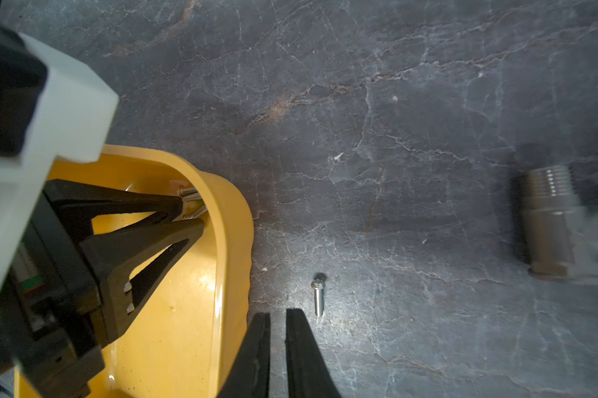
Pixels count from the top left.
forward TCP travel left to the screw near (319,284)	0.06 meters
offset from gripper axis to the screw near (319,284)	Right 0.03 meters; down 0.04 meters
